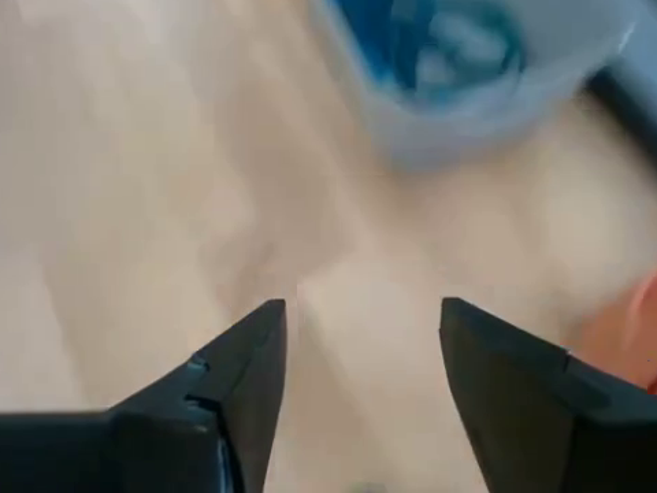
I'd like the distance from the camera to the point at 70,259. (Unit: meters) Approximately 0.283 m.
The point at 21,371 or the point at 177,95: which one is nearer the camera? The closer one is the point at 21,371.
Find the distance between the point at 111,114 and the camera. (Unit: meters) That's 0.317 m.
From where this photo was taken, how far away is the point at 333,414? (Unit: meters) About 0.253 m from the camera.
